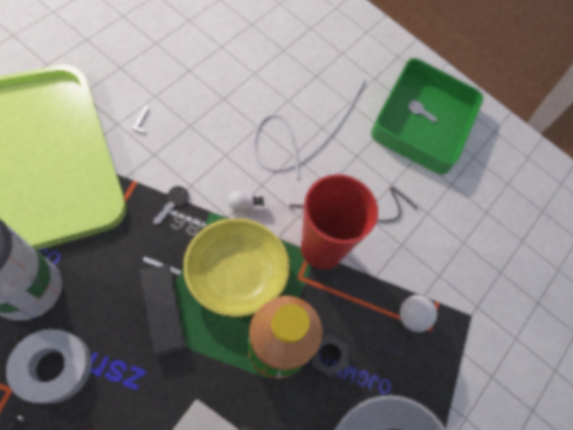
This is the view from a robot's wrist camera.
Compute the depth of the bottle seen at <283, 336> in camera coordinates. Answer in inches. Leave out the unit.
14.5
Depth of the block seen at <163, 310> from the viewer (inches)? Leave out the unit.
19.0
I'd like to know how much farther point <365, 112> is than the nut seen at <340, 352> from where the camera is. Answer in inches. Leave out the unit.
6.2
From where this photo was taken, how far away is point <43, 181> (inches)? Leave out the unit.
21.5
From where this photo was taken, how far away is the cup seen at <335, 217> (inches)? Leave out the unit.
20.6
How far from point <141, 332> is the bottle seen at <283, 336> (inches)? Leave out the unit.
7.4
